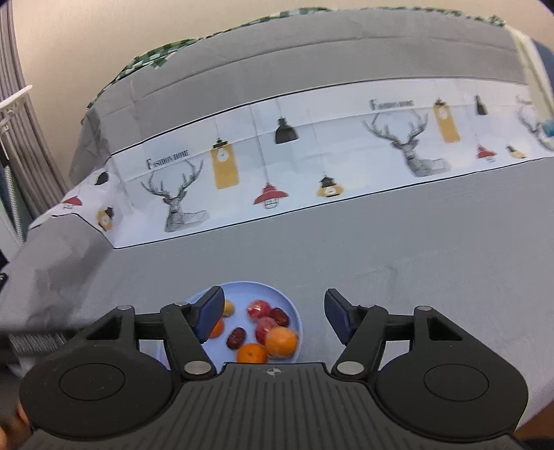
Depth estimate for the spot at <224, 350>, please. 318 millimeters
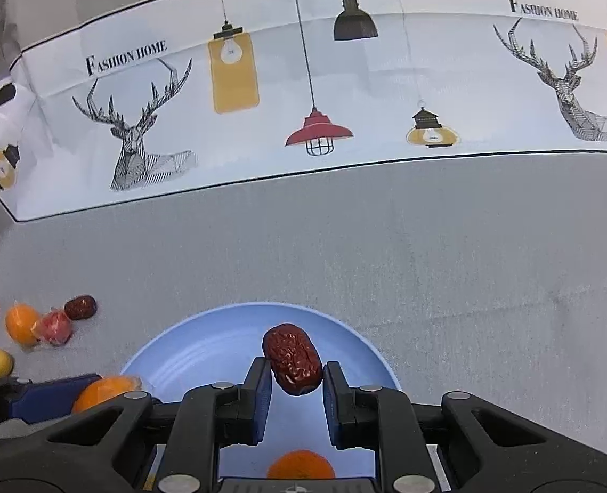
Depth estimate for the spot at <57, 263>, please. 396 millimeters
